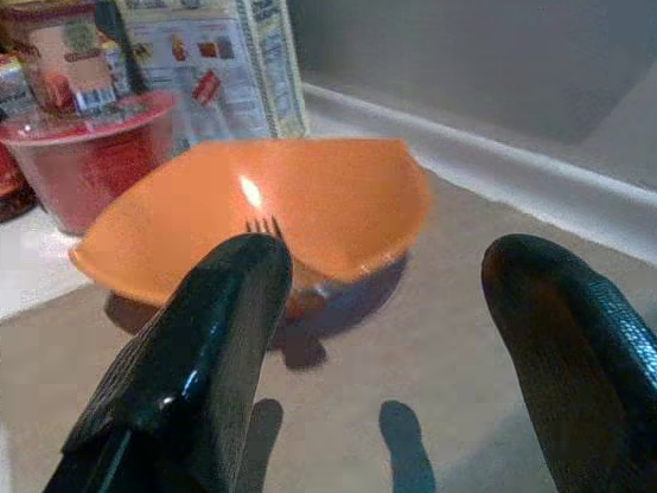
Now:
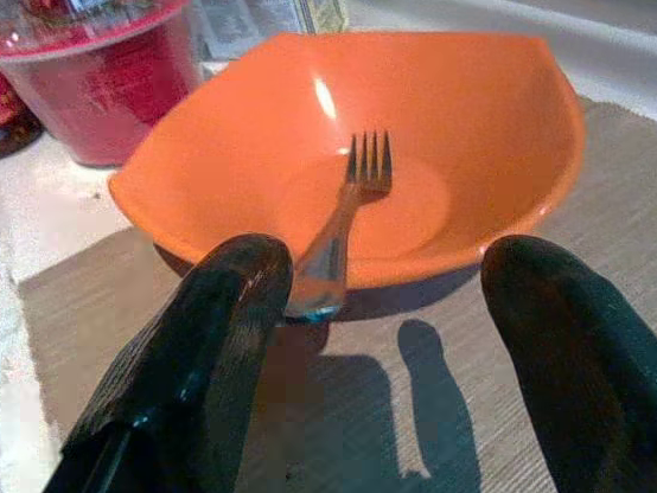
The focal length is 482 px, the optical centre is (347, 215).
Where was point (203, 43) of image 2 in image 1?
[184, 141]
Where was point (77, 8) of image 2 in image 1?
[82, 109]
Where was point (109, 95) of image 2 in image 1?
[97, 175]
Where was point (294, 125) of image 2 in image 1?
[243, 206]
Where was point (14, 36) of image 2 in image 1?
[27, 127]
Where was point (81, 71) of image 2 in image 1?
[77, 156]
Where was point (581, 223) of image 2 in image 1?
[459, 289]
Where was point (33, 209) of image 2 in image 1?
[16, 265]
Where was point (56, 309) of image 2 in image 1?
[22, 343]
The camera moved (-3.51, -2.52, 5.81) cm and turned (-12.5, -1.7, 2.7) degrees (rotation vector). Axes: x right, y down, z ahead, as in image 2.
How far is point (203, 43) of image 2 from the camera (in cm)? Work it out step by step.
Same point in image 1: (184, 141)
Lens distortion: small
Corrected for the turn = (184, 141) rotated by (12.5, 1.7, -2.7) degrees = (185, 37)
Disparity in x = 185 - 203 = -18 px
Pixels from centre = 185 - 347 = -162 px
Depth = (focal length × move right - pixels from centre × move ahead) / disparity = (482 × (-3.51) - (-162) × 5.81) / (-18) = (-1691.82 - (-941.22)) / (-18) = -750.6 / (-18) = 41.7 cm
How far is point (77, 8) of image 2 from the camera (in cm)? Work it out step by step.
Same point in image 1: (82, 109)
Lens distortion: small
Corrected for the turn = (82, 109) rotated by (12.5, 1.7, -2.7) degrees = (75, 8)
Disparity in x = 75 - 77 = -2 px, too small to triangulate
Depth by eye ≈ 29.8 cm
